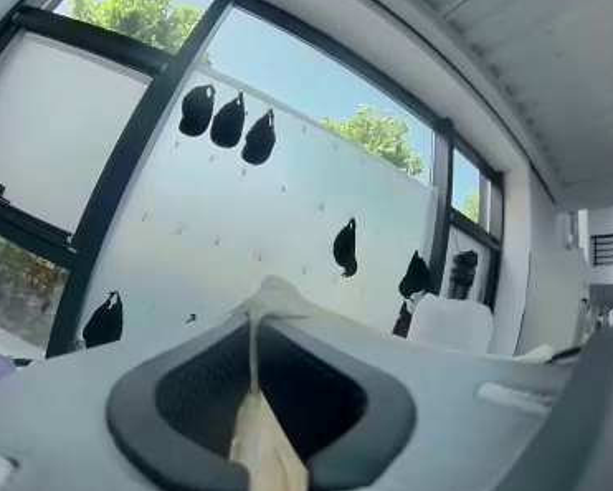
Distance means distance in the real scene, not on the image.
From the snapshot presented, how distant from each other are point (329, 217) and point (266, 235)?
1.078ft

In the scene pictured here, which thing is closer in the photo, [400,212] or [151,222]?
[151,222]

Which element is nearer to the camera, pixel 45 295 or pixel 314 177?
pixel 45 295

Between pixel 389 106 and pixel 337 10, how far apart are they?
672mm

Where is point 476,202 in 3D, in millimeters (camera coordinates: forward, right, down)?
(2026, 1488, -311)

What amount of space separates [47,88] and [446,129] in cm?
232.2

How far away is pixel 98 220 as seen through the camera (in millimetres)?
645

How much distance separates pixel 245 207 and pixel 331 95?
79.5 cm

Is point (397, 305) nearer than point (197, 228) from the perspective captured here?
No

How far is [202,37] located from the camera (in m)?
0.765

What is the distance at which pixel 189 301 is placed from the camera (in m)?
0.904

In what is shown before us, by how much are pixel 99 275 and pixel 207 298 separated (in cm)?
41.9

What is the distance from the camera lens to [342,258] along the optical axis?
1.224 meters

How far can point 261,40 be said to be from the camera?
995 mm

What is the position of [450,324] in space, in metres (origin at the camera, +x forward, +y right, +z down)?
(0.706, 0.415, 0.236)

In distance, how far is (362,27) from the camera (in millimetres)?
1037

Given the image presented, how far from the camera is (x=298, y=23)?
1.052 meters

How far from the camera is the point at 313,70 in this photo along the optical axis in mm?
1149

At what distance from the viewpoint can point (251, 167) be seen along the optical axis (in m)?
1.000

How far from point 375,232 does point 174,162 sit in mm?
1045

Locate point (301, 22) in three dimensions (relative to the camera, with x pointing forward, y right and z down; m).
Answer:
(1.058, 0.031, -1.226)
